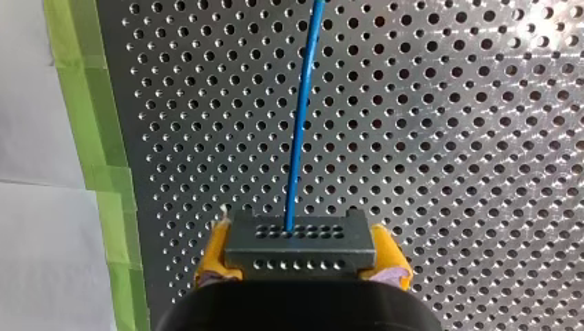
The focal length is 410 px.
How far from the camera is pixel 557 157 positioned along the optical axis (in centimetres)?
33.8

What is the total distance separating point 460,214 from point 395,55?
15.0 centimetres

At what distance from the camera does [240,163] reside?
0.38 metres

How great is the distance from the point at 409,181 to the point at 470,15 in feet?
0.46

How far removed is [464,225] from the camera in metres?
0.37

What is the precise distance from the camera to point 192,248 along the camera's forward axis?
422mm

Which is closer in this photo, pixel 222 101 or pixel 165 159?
pixel 222 101

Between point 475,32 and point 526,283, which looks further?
point 526,283

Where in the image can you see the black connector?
(300,243)

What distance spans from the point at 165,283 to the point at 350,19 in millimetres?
319

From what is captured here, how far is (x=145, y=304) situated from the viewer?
0.46m

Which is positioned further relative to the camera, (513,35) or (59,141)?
(59,141)

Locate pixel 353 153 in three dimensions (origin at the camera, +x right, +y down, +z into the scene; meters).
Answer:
(0.052, -0.020, 0.362)

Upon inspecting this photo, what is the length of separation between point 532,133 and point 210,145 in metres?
0.27

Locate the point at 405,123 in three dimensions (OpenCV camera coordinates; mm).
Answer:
(94, -45, 349)

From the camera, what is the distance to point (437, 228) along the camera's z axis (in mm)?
374

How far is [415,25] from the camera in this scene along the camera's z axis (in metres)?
0.32

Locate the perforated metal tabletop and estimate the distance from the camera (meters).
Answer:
(448, 138), 0.346 meters

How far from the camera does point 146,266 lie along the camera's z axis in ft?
1.44
